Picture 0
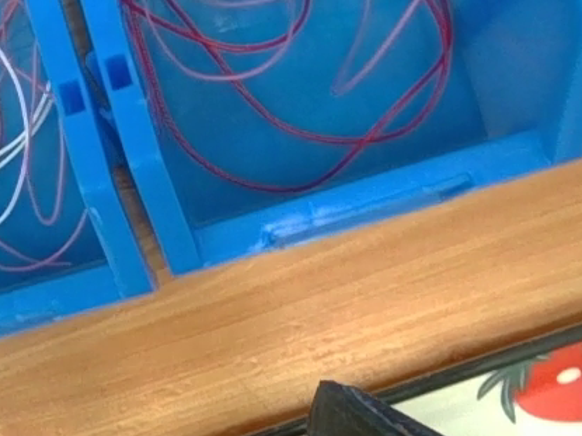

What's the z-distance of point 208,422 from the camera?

39.3 centimetres

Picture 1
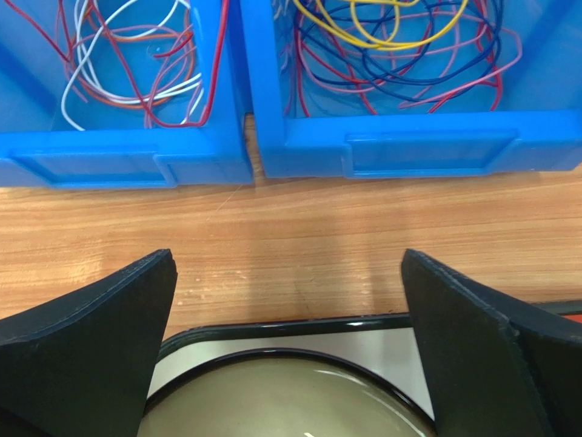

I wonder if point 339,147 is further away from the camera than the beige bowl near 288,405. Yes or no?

yes

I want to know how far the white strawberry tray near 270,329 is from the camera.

18.6 centimetres

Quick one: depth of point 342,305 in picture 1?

20.0 centimetres

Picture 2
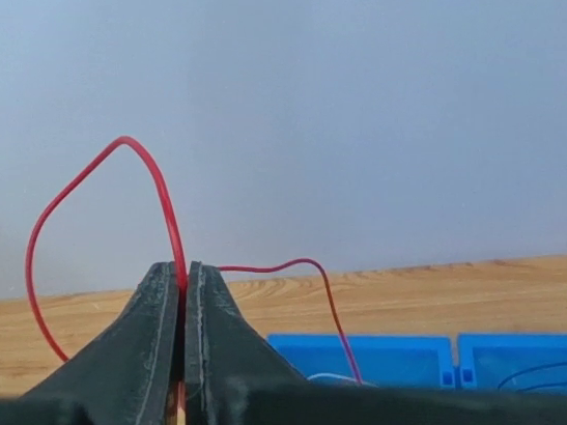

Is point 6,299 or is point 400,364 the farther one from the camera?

point 6,299

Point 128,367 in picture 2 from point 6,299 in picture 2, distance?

78.2 centimetres

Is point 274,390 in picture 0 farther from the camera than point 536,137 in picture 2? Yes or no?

no

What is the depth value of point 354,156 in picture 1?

18.4 centimetres

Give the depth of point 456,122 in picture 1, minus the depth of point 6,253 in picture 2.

-54.0 centimetres

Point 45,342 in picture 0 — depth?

39.0 centimetres

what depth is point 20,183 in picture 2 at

62.0 centimetres

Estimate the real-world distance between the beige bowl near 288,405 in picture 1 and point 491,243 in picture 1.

13.8 centimetres

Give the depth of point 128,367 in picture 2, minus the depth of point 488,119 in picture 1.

-8.6 centimetres

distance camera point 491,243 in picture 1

20.6 centimetres

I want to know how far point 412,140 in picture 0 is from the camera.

40.5 centimetres

